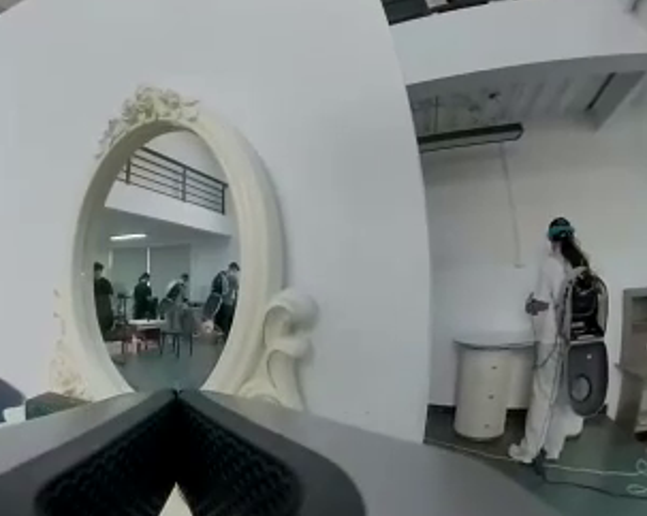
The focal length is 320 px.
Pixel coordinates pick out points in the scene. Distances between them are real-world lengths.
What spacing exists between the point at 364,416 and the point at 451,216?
102.34 inches

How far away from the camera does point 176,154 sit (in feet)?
1.870

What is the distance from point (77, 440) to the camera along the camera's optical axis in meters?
0.059

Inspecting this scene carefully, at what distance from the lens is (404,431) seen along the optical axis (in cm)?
44.1

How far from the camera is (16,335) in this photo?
0.688 m

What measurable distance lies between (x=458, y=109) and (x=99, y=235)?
250.5cm

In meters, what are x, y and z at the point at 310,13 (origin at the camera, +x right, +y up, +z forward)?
(0.011, 0.427, 0.502)

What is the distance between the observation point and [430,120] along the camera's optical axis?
7.892 ft

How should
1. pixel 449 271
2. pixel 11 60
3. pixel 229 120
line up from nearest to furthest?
pixel 229 120 < pixel 11 60 < pixel 449 271

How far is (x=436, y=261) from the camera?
283.0cm

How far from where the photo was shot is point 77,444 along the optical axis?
0.058 meters

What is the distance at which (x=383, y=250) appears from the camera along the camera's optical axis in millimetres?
462

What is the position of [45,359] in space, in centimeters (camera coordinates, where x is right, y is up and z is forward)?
(-71.4, -30.7, 63.3)

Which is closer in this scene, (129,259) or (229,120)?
(229,120)

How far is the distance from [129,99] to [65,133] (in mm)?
353

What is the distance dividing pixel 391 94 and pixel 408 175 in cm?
12.6

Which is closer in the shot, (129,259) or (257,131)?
(257,131)

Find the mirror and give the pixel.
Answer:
(159, 278)
